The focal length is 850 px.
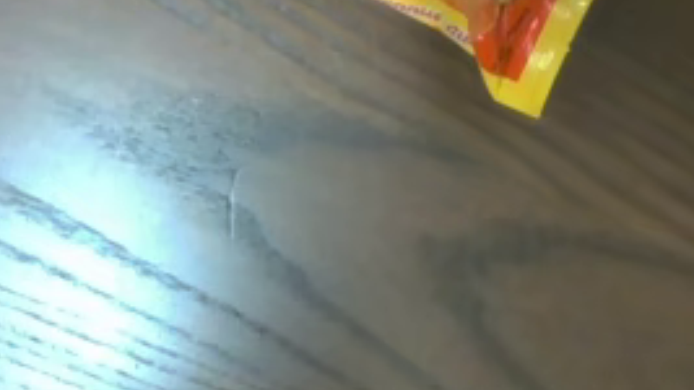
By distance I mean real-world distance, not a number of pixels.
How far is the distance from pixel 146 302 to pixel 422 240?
3.50 inches

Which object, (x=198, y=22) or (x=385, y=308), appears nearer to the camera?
(x=198, y=22)

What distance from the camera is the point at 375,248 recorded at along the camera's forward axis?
27.1 centimetres

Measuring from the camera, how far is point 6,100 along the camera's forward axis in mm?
259

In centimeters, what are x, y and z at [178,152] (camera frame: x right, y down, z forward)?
(-5.0, -1.3, 26.3)

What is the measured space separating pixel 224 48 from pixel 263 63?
0.48 inches

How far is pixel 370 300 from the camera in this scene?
0.900 ft

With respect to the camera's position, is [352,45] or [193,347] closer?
[352,45]

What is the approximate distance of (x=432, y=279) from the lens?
27.3 cm

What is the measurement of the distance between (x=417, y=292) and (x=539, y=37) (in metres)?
0.092

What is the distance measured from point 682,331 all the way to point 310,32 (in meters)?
0.159

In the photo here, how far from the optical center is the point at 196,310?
27.4cm

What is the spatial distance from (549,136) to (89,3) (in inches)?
5.66

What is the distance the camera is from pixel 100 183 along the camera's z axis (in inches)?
10.41

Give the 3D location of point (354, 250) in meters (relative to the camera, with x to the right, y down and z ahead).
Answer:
(0.003, 0.018, 0.271)

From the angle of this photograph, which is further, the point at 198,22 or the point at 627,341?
the point at 627,341

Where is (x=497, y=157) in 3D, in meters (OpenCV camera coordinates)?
(0.048, -0.012, 0.265)

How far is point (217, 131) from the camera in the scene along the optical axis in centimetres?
26.2

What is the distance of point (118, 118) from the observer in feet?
0.854

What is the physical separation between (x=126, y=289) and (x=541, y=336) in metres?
0.135

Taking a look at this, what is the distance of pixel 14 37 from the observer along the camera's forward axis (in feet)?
0.835
